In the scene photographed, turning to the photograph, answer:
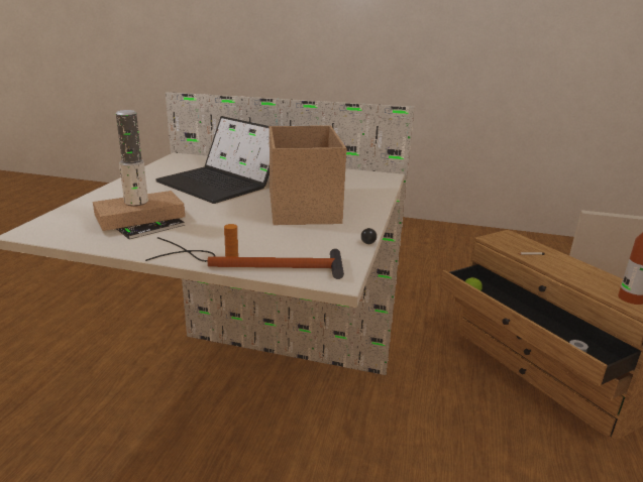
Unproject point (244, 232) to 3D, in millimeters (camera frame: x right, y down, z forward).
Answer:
(-212, -24, 1407)

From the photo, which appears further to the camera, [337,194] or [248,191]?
[248,191]

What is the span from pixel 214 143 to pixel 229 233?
0.82 meters

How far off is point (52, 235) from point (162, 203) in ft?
0.98

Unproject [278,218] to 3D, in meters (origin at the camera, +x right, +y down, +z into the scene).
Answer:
(-0.124, -0.065, 1.454)

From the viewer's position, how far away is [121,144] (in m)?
1.36

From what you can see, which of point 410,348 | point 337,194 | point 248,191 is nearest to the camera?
point 337,194

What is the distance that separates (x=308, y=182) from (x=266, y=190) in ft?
1.17

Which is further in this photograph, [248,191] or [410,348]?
[410,348]

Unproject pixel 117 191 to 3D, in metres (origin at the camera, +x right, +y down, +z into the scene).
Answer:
(-0.683, -0.168, 1.691)

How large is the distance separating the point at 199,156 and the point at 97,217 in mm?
775

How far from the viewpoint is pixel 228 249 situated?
1230mm

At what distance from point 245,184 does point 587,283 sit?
1.39 metres

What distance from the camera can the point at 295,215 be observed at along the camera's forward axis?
145.7 cm

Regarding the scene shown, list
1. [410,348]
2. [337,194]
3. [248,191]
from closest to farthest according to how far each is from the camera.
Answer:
[337,194]
[248,191]
[410,348]

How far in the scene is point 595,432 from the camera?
208.0cm

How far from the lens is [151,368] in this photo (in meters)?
2.31

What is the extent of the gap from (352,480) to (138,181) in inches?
48.95

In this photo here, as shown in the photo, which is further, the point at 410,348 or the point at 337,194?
the point at 410,348

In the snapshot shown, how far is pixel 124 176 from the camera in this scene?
1383mm

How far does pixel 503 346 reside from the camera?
2.42 metres

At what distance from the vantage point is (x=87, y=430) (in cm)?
195.2

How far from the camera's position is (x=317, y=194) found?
1439 mm
